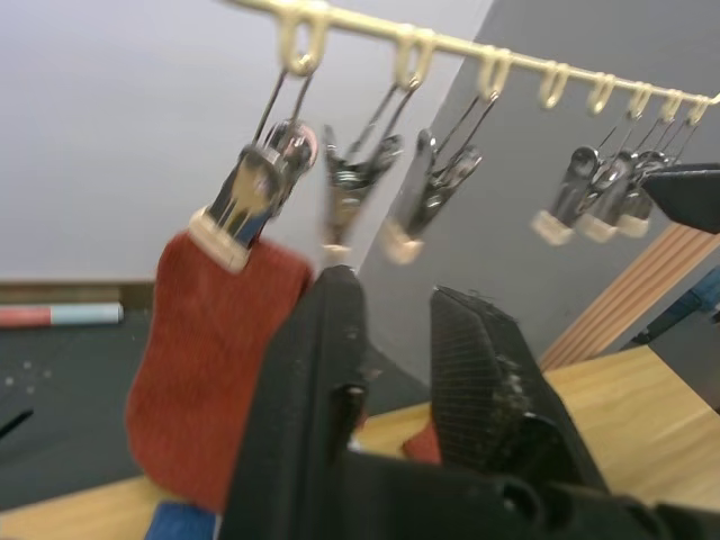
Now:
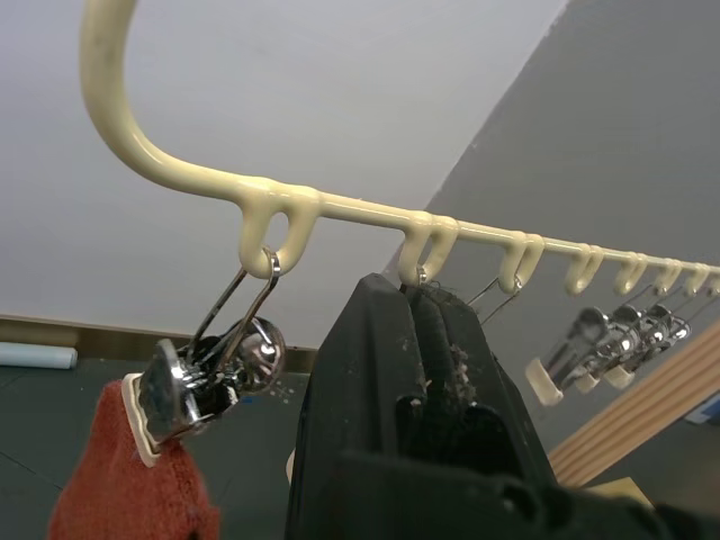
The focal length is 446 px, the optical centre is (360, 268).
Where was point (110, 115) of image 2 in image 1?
moved
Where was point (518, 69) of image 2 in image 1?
out of view
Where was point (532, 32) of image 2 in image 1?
out of view
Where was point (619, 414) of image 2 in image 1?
[629, 282]
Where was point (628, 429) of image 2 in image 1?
[638, 294]
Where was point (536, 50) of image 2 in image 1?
out of view
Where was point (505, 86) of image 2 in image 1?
out of view
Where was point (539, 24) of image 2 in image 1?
out of view
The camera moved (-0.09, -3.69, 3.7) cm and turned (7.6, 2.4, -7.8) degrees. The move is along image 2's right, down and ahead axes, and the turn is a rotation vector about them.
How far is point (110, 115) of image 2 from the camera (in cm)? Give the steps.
Match in image 1: it moved, so can't triangulate
Depth by eye ≈ 8.3 cm
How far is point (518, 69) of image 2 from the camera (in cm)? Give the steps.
Match in image 1: out of view, so can't triangulate
Depth by eye ≈ 97.0 cm
